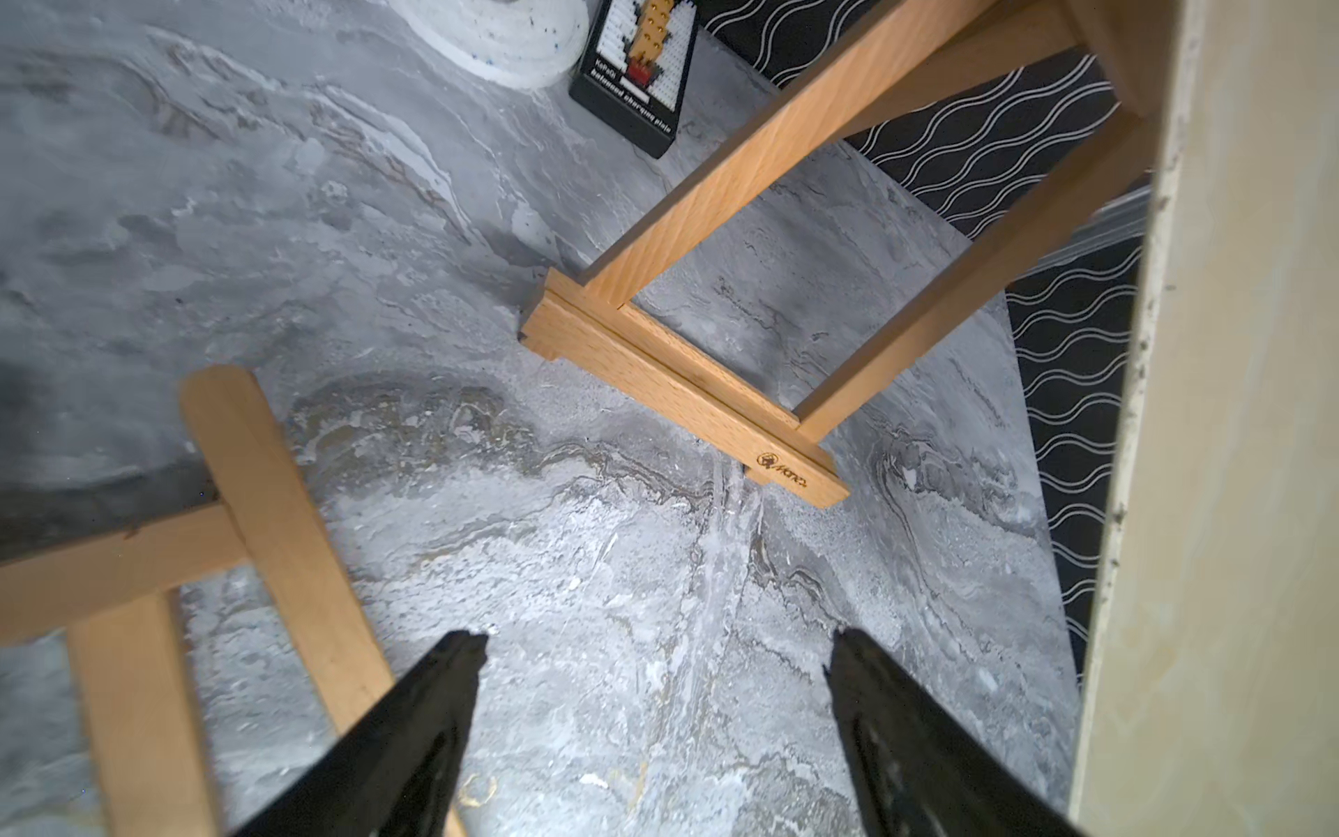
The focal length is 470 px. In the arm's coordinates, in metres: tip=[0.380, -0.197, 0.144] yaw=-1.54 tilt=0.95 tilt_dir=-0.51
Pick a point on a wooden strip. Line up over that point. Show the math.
Wooden strip: pixel (899, 33)
Spot straight below the gripper: (477, 606)
Offset right in the image ≈ 0.060 m
Offset up in the image ≈ 0.160 m
Image right, in the arm's axes = (cos(yaw), sin(yaw)) = (cos(-1.54), sin(-1.54)) = (0.031, -1.000)
Image up, in the arm's axes = (-sin(yaw), cos(yaw)) = (1.000, 0.031)
Move = offset right · image right + offset up · image up = 0.060 · (0.031, -1.000) + 0.160 · (1.000, 0.031) = (0.162, -0.055) m
New position = tip + move = (0.380, -0.197) + (0.162, -0.055) = (0.542, -0.252) m
Length of the move = √(0.162² + (-0.055)²) = 0.171 m
Lined up already (within 0.02 m)? 0.171 ≥ 0.02, so no
